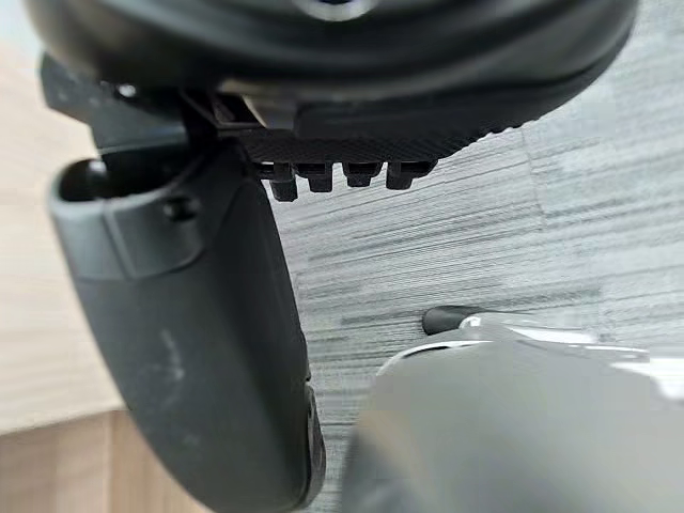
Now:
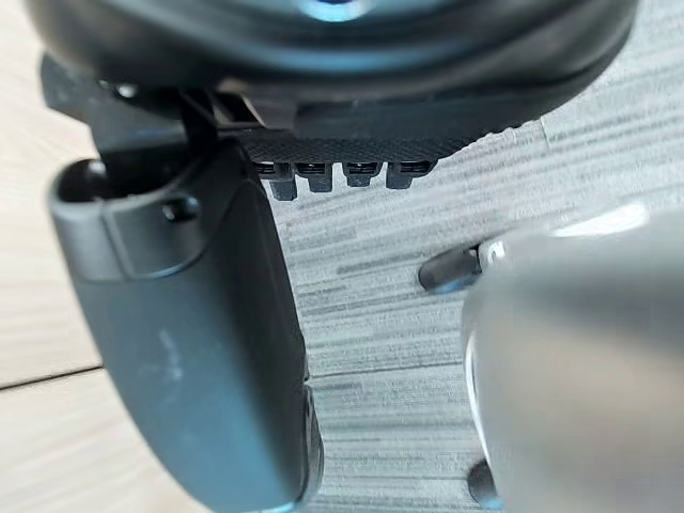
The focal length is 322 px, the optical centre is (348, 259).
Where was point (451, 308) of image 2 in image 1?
hidden
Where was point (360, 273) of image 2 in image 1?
[363, 325]
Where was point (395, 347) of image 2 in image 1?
hidden
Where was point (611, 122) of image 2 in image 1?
[606, 203]
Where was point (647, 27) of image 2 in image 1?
[643, 117]
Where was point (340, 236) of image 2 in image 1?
[346, 288]
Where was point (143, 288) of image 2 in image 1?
on the gripper
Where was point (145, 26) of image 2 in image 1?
on the gripper
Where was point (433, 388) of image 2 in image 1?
hidden
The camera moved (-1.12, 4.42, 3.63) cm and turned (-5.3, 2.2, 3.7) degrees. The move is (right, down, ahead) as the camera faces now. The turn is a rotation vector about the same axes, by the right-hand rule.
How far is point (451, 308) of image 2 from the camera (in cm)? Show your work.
In image 1: hidden, so can't triangulate
Depth: about 54.5 cm
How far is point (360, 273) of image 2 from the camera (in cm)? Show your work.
In image 1: (363, 325)
Lens distortion: small
With the camera's turn undone = (363, 325) rotated by (5.3, -2.2, -3.7) degrees = (354, 294)
Parallax in y = 294 - 273 = 21 px
Pixels from centre = 294 - 259 = 35 px
Depth = (focal length * move down - pixels from centre * move ahead) / parallax = (322 * 4.42 - 35 * 3.63) / 21 = (1423.24 - 127.05) / 21 = 1296.19 / 21 = 61.7 cm
